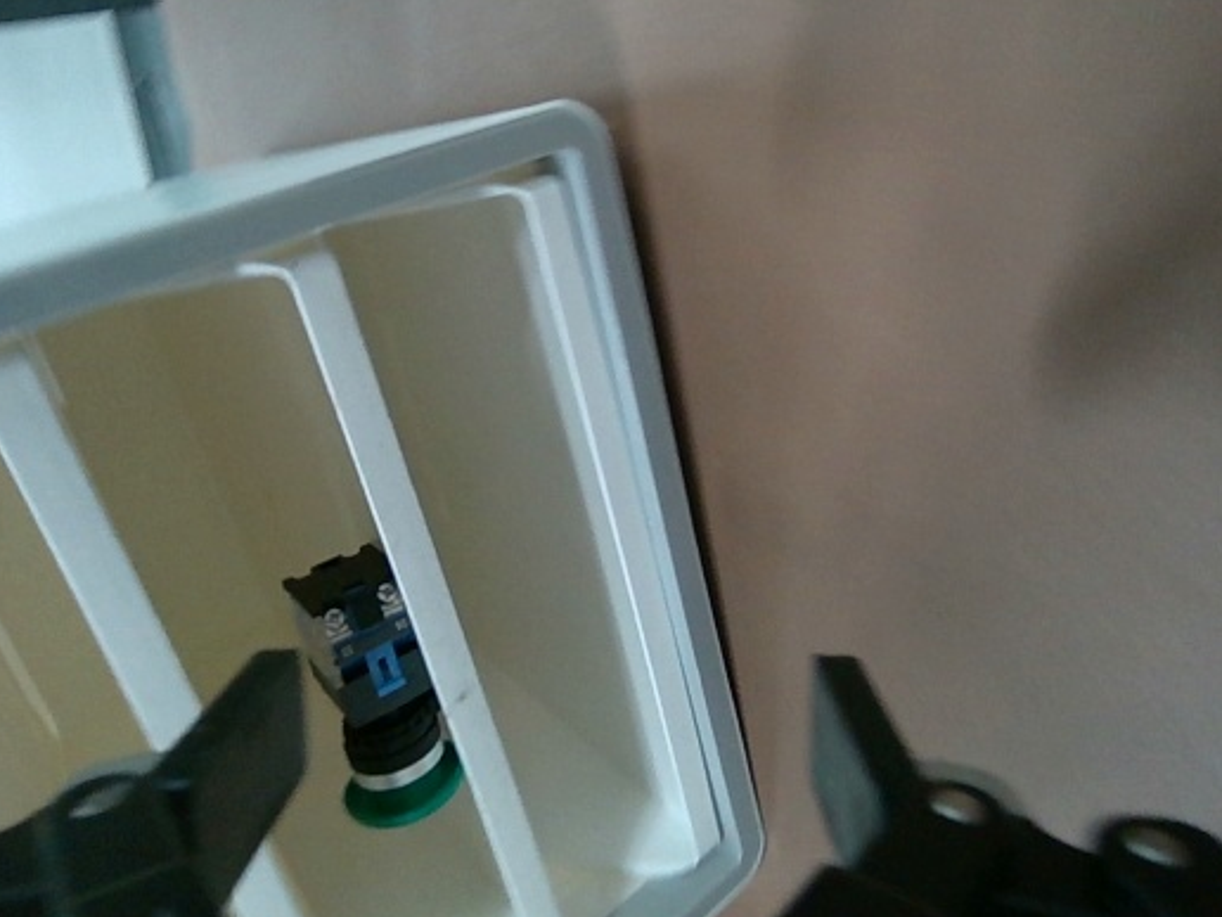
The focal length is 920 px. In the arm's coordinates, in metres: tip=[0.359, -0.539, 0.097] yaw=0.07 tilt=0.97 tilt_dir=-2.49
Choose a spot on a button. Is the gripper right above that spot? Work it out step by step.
Button: at (377, 700)
Where the gripper would land: (896, 475)
Gap right in the picture: about -0.087 m
Gap up in the picture: about -0.079 m
Picture right, in the arm's axes = (cos(yaw), sin(yaw)) = (cos(0.07), sin(0.07)) = (0.998, 0.070)
Picture up, in the arm's axes = (-sin(yaw), cos(yaw)) = (-0.070, 0.998)
Move = gap right * picture right + gap up * picture up = -0.087 * (0.998, 0.070) + (-0.079) * (-0.070, 0.998) = (-0.081, -0.085) m
Target = tip + move = (0.359, -0.539) + (-0.081, -0.085) = (0.278, -0.624) m
Length of the move = sqrt((-0.081)^2 + (-0.085)^2) = 0.117 m
Lined up (within 0.02 m)? 0.117 >= 0.02, so no
